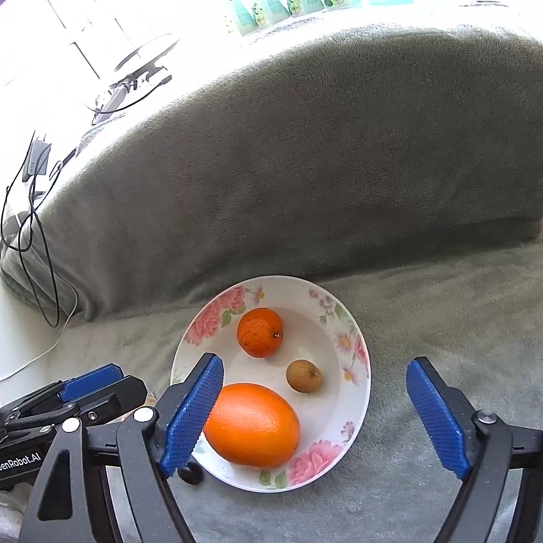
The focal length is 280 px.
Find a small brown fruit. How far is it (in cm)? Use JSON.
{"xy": [304, 375], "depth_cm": 20.5}
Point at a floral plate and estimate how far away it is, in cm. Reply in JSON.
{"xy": [322, 333], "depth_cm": 22.1}
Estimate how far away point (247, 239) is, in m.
0.243
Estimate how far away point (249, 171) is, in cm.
18.2
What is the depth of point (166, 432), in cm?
6.3
